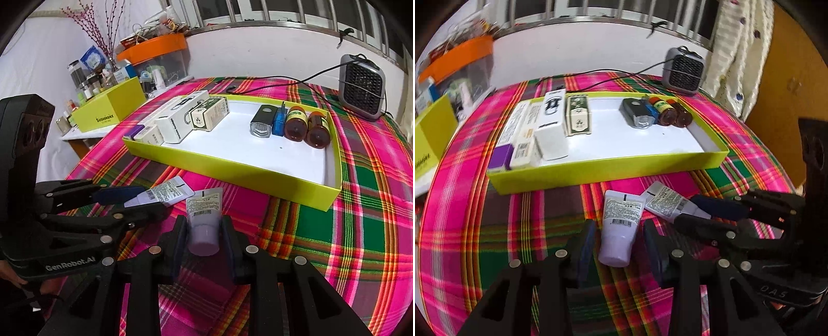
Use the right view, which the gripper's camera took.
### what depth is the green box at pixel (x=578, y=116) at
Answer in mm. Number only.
171

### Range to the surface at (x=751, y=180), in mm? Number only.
196

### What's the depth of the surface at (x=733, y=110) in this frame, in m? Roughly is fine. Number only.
0.65

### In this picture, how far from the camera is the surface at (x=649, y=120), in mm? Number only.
210

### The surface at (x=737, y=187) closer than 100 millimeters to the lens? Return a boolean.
false

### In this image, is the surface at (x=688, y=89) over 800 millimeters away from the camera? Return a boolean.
false

